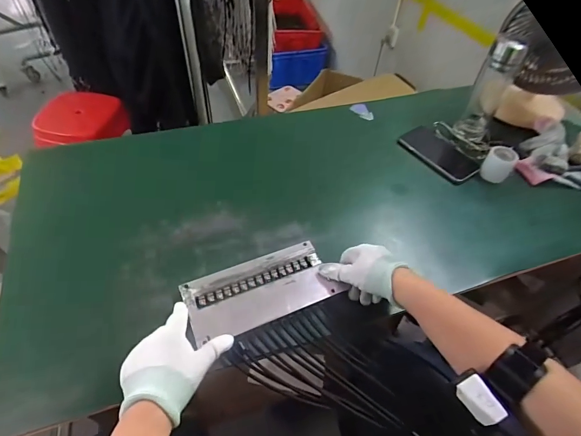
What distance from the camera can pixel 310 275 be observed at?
510 millimetres

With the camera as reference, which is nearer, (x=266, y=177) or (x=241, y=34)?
(x=266, y=177)

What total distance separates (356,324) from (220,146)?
1.363 feet

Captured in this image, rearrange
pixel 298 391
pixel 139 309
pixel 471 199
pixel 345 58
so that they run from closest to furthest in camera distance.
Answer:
pixel 298 391 < pixel 139 309 < pixel 471 199 < pixel 345 58

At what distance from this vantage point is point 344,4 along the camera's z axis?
2.03 meters

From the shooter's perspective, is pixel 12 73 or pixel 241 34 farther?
pixel 12 73

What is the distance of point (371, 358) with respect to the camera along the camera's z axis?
1.508ft

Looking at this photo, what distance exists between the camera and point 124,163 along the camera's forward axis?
2.229ft

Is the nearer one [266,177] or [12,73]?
[266,177]

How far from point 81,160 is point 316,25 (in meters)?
1.97

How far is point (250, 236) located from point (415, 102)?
1.676 feet

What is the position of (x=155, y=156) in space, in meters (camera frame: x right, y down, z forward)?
(-0.261, -0.120, 0.693)

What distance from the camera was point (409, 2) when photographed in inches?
61.08

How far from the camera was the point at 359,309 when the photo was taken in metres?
0.50

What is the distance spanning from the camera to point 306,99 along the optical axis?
1777mm

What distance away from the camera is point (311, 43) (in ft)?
7.25

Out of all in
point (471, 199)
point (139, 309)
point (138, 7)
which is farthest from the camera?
point (138, 7)

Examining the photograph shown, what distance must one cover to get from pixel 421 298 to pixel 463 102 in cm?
50.3

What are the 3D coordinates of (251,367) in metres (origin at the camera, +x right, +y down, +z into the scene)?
(-0.048, 0.184, 0.440)

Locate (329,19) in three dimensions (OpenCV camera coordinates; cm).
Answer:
(23.8, -120.5, 217.9)

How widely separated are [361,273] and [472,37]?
4.152ft

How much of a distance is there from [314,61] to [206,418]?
6.641ft

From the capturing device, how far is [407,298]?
1.476ft
